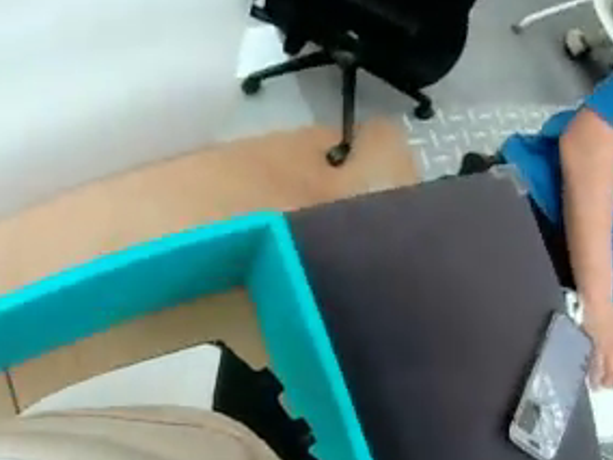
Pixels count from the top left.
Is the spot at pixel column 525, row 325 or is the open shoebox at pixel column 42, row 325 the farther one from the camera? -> the spot at pixel column 525, row 325
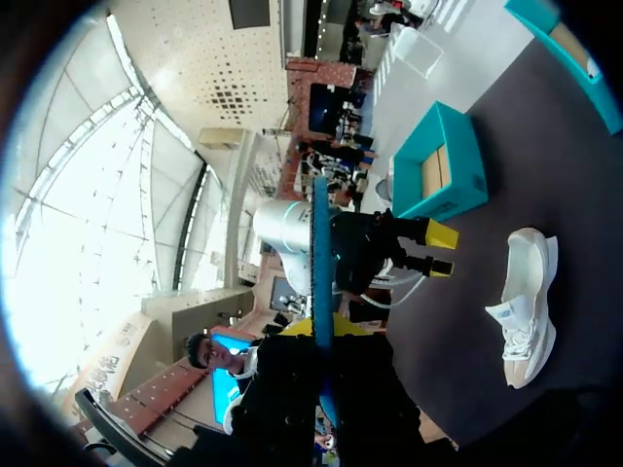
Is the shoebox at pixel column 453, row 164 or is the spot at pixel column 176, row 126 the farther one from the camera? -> the spot at pixel column 176, row 126
